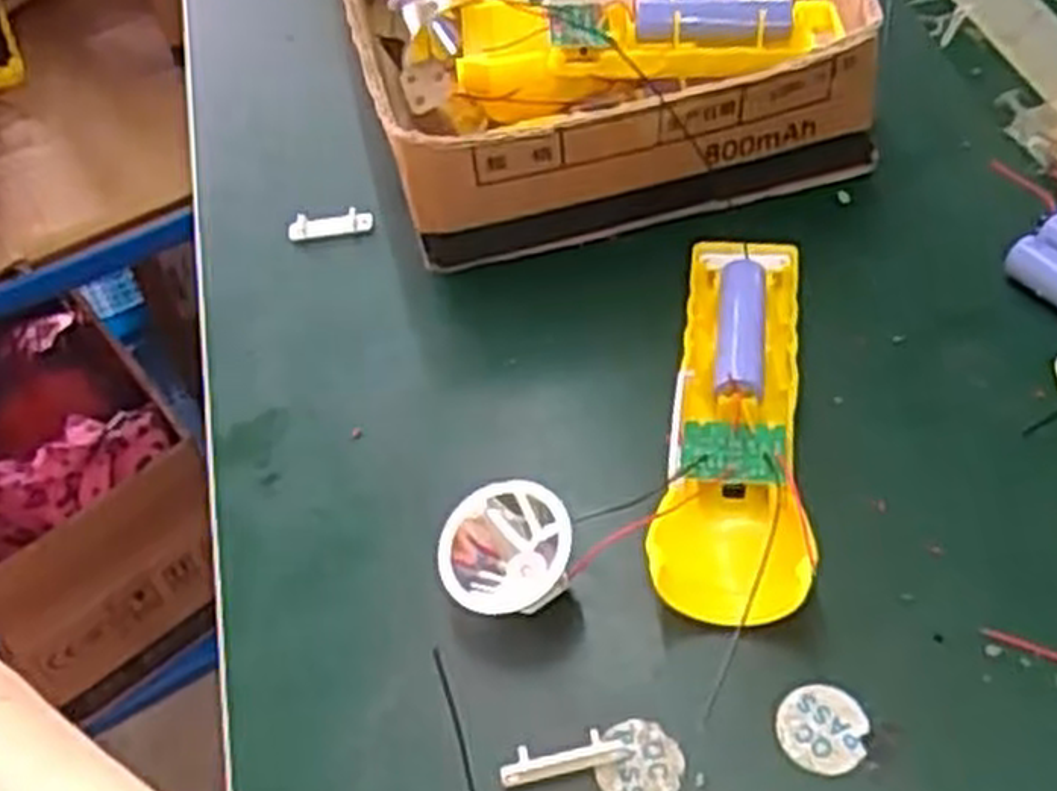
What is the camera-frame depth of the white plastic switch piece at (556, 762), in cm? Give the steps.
Edge pixels: (498, 777), (628, 745)
Actual span across the line of sight ≈ 4.0 cm
Span in the image = sqrt((628 - 498)^2 + (777 - 745)^2) = 134 px
Focal length ≈ 1150 px
Distance from the camera = focal length * actual span / span in the image = 1150 * 4.0 / 134 = 34.3 cm
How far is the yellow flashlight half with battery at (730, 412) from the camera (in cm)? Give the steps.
Edge pixels: (733, 242), (730, 630)
Actual span across the line of sight ≈ 14.0 cm
Span in the image = sqrt((733 - 730)^2 + (630 - 242)^2) = 388 px
Distance from the camera = focal length * actual span / span in the image = 1150 * 14.0 / 388 = 41.5 cm
